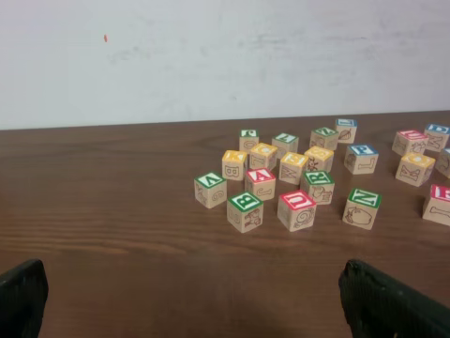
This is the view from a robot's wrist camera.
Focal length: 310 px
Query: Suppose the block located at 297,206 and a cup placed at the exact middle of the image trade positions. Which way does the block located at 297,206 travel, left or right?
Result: left
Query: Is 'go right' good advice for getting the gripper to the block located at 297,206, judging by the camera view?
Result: yes
